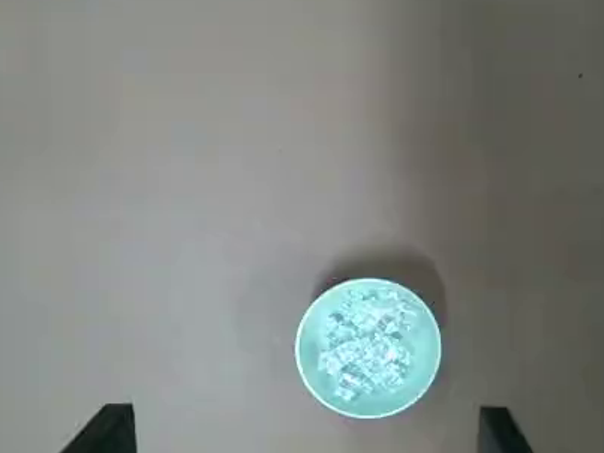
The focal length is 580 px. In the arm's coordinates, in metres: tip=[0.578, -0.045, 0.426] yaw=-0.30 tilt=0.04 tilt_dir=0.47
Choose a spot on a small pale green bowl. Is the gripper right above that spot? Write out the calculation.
Small pale green bowl: at (423, 341)
Where the gripper would land: (328, 234)
Error right in the picture ≈ 0.092 m
Error up in the picture ≈ -0.101 m
Picture right, in the arm's axes = (cos(yaw), sin(yaw)) = (cos(-0.30), sin(-0.30)) = (0.955, -0.296)
Picture up, in the arm's axes = (-sin(yaw), cos(yaw)) = (0.296, 0.955)
Move = error right × picture right + error up × picture up = 0.092 × (0.955, -0.296) + (-0.101) × (0.296, 0.955) = (0.058, -0.124) m
New position = tip + move = (0.578, -0.045) + (0.058, -0.124) = (0.636, -0.169) m
Distance to move = √(0.058² + (-0.124)²) = 0.137 m
Lined up (within 0.02 m)? 0.137 ≥ 0.02, so no
